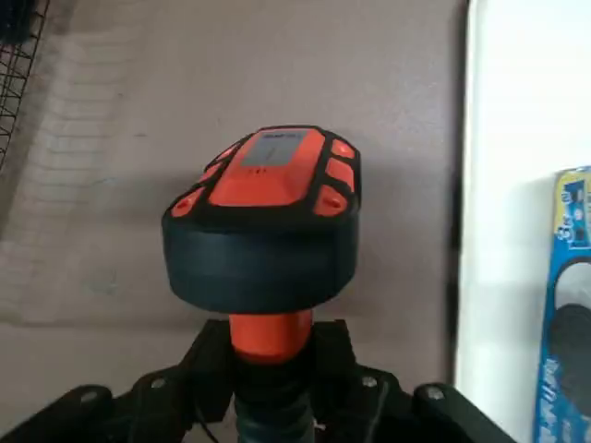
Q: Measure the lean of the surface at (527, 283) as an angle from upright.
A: approx. 89°
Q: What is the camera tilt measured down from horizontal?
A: approx. 74°
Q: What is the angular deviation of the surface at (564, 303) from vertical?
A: approx. 10°
